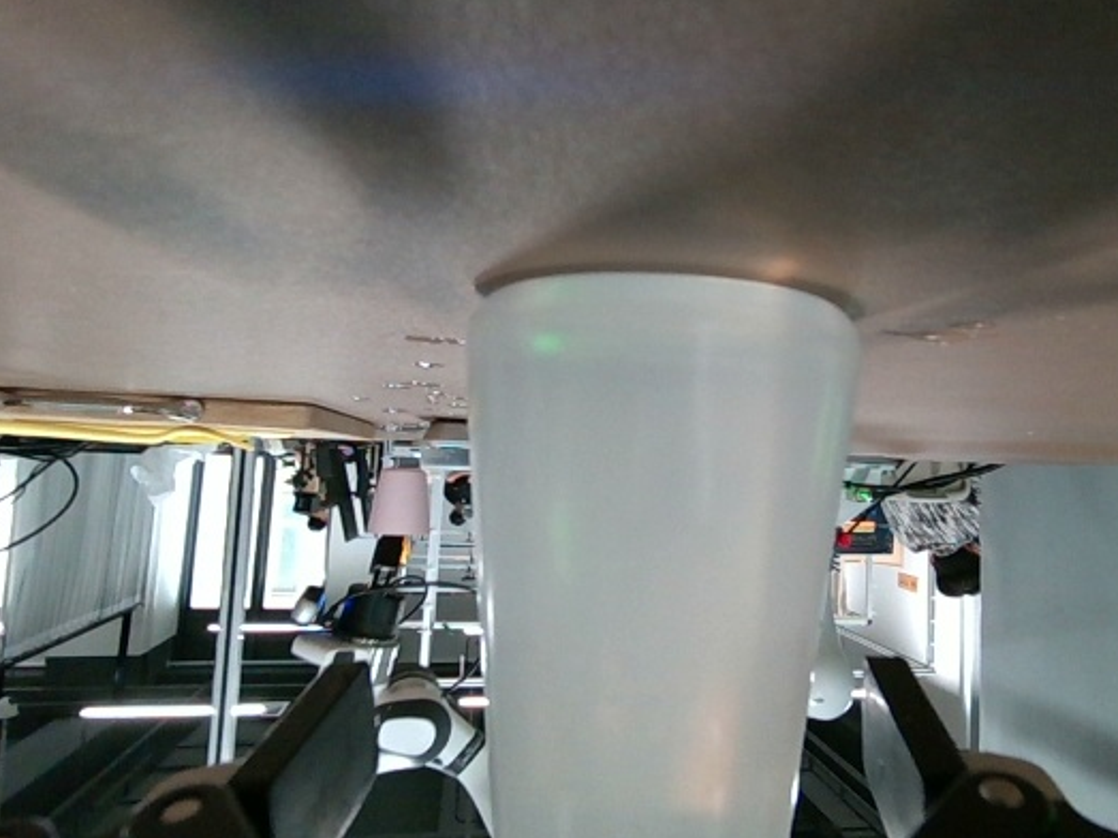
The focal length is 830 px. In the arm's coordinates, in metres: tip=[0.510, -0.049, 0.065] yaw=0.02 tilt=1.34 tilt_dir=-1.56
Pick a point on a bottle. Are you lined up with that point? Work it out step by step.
Bottle: pixel (661, 580)
Where the gripper would land if it went straight down: (642, 323)
Offset right in the picture ~ 0.007 m
Offset up in the picture ~ 0.044 m, ignoring height (the point only appears below the landing spot because of the viewpoint)
Picture right, in the arm's axes = (cos(yaw), sin(yaw)) = (cos(0.02), sin(0.02)) = (1.000, 0.020)
Picture up, in the arm's axes = (-sin(yaw), cos(yaw)) = (-0.020, 1.000)
Move = offset right * picture right + offset up * picture up = 0.007 * (1.000, 0.020) + 0.044 * (-0.020, 1.000) = (0.006, 0.044) m
New position = tip + move = (0.510, -0.049) + (0.006, 0.044) = (0.516, -0.005) m
Length of the move = sqrt(0.006**2 + 0.044**2) = 0.044 m
Lined up (within 0.02 m)? 0.044 >= 0.02, so no
